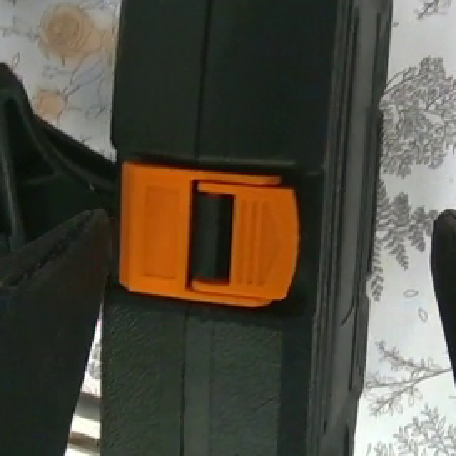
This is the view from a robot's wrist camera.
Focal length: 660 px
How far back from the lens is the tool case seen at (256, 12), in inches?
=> 7.1
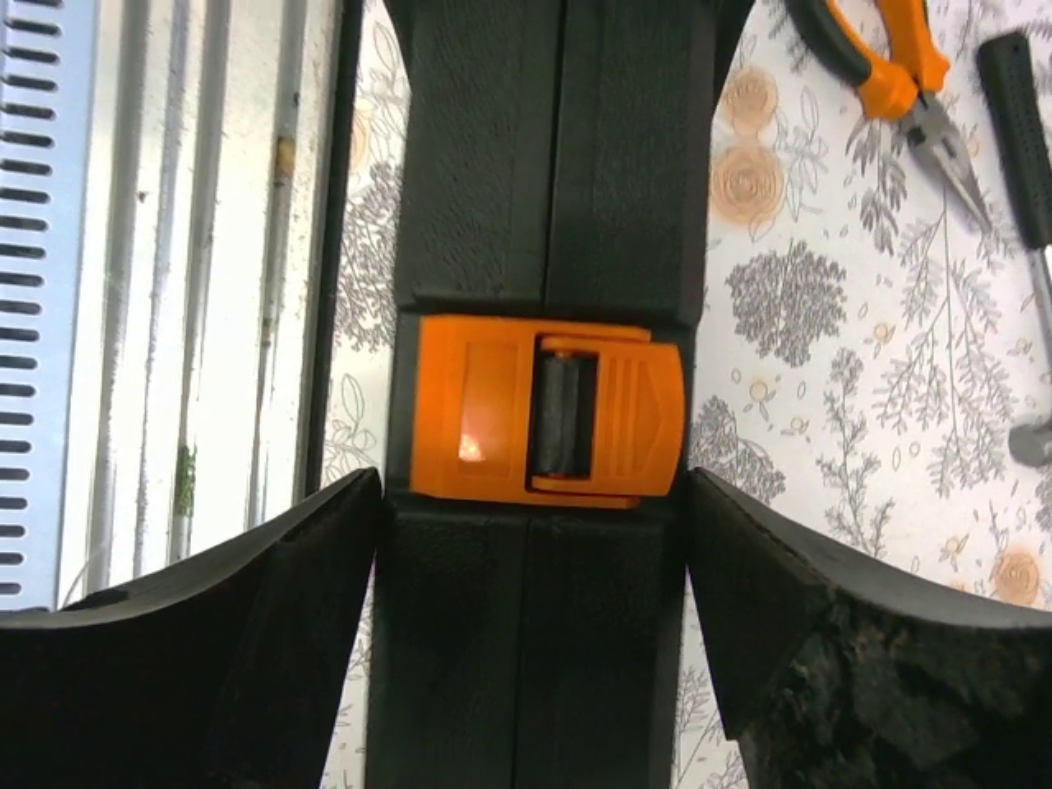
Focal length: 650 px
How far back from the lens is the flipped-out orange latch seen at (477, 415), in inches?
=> 5.1
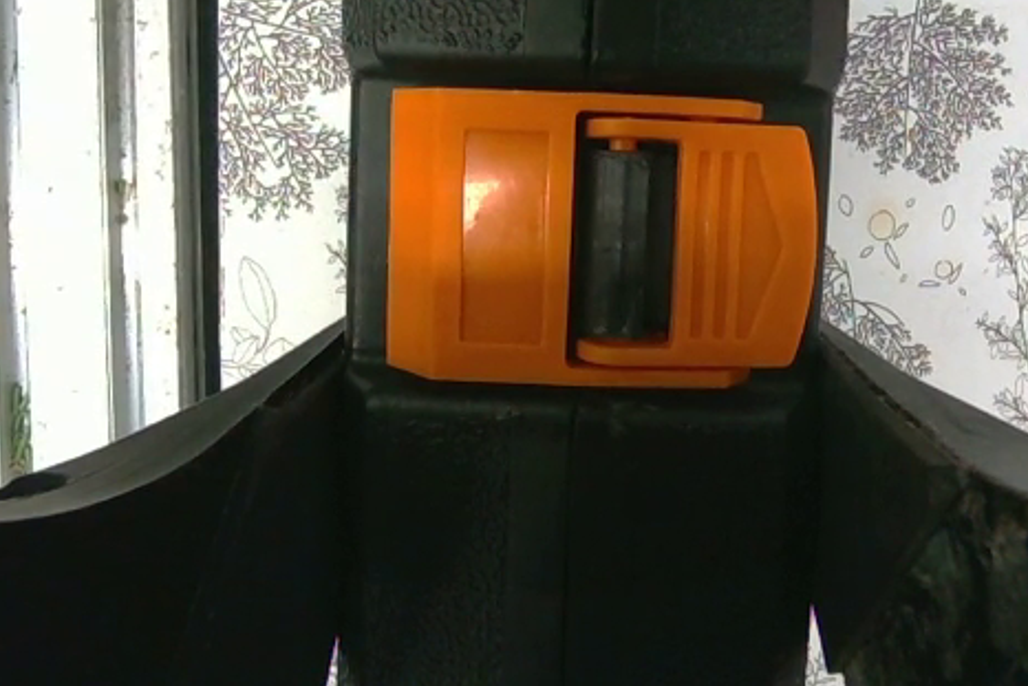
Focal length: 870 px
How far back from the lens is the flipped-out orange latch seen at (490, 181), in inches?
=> 4.2
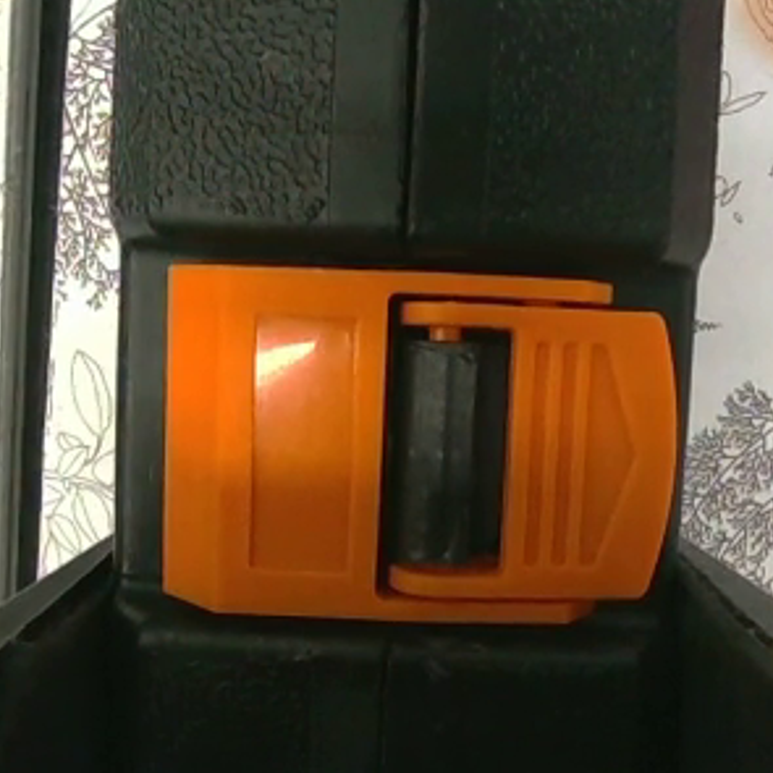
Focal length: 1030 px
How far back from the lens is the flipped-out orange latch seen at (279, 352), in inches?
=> 4.1
